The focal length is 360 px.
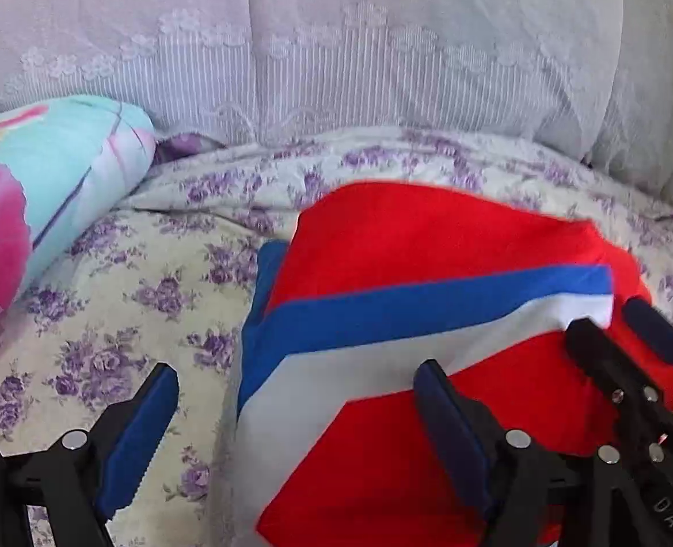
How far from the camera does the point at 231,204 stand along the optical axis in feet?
1.100

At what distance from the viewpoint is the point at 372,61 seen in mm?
343

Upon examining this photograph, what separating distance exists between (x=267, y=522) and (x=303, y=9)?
1.426 ft

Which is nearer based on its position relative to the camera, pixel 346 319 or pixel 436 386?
pixel 436 386

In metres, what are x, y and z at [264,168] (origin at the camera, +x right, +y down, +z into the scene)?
(-0.071, -0.106, 0.342)

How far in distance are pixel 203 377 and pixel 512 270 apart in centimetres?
19.1

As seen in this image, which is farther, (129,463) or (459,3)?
(459,3)

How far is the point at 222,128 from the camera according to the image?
0.404 meters

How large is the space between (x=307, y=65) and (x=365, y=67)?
66 millimetres

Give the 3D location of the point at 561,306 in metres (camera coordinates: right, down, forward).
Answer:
(0.089, 0.012, 0.119)

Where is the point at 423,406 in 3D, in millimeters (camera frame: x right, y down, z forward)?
(28, 40, 102)

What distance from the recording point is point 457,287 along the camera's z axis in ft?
0.411

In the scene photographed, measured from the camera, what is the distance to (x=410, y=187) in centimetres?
16.4

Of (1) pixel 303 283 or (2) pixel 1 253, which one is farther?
(2) pixel 1 253

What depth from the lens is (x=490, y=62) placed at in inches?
12.61

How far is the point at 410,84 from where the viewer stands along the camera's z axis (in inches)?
13.70

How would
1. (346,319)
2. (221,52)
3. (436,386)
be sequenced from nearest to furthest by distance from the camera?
(436,386) → (346,319) → (221,52)

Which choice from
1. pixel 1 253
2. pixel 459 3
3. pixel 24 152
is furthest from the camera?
pixel 459 3

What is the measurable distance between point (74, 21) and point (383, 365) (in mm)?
518

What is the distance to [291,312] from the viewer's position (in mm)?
124

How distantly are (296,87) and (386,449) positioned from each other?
1.281 ft

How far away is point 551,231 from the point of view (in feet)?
0.461

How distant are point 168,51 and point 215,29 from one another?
0.062 metres
